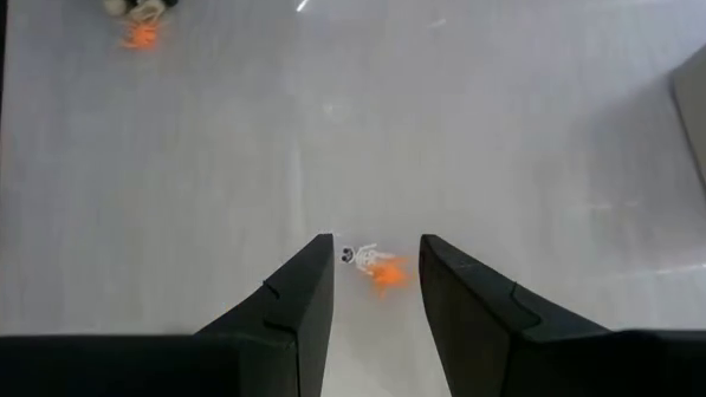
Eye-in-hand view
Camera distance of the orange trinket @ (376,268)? 23.9 cm
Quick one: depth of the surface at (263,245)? 25.1 cm
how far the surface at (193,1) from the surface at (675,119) 35.0 cm
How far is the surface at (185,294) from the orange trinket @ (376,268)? 12.5 cm
